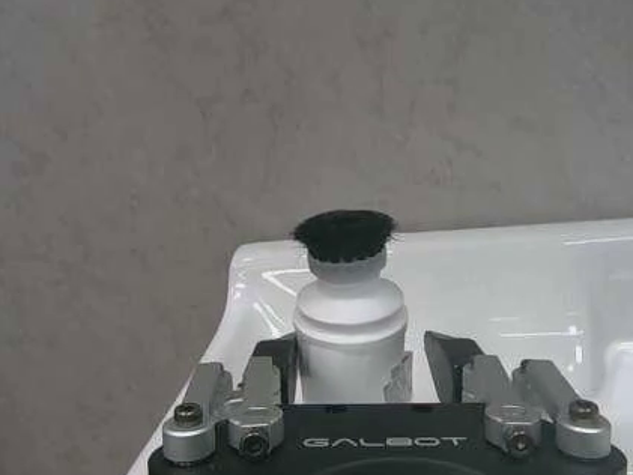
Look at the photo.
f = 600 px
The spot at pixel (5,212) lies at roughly 433 millimetres from the camera.
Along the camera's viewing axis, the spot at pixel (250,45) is 343 millimetres out.
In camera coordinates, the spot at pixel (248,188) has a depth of 382 millimetres.
